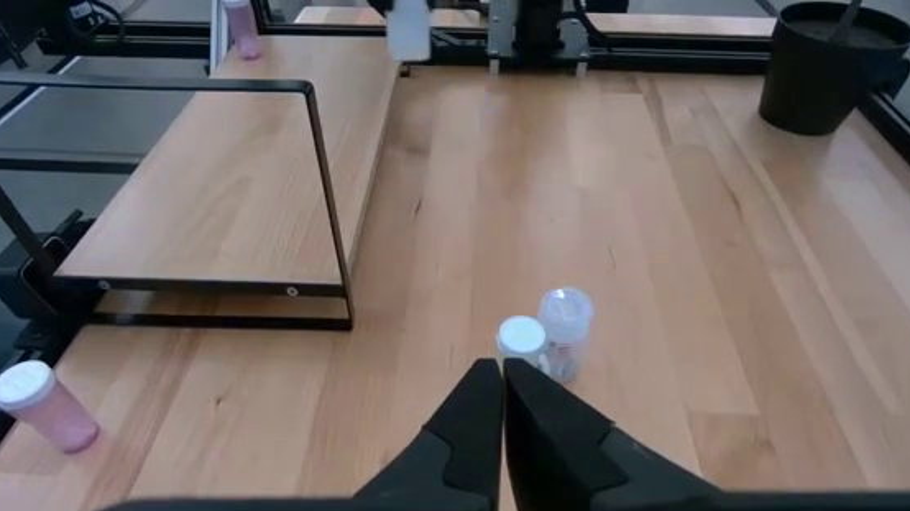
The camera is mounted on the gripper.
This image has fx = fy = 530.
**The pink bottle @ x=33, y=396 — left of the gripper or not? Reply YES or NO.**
YES

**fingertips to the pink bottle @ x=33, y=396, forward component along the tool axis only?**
14.5 centimetres

